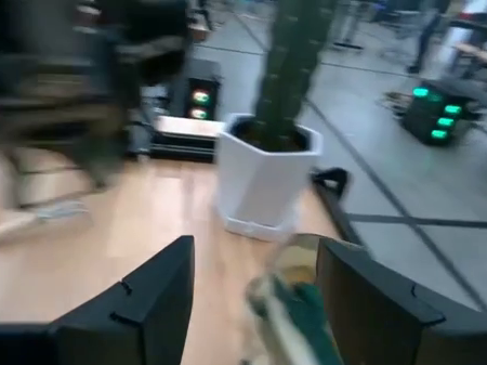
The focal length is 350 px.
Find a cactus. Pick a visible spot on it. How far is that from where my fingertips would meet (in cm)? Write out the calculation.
Where the fingertips would meet: at (260, 254), depth ≈ 10.9 cm
Cactus: at (304, 17), depth ≈ 37.3 cm
Forward = object depth − fingertip depth = 37.3 − 10.9 = 26.4 cm
Right of the fingertips ≈ 7.3 cm
Down from the fingertips ≈ -20.7 cm
Total distance = √(forward² + right² + down²) = √(26.4² + 7.3² + (-20.7)²) = 34.3 cm
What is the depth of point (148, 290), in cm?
7.0
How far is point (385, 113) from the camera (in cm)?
400.0
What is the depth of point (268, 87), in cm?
42.4
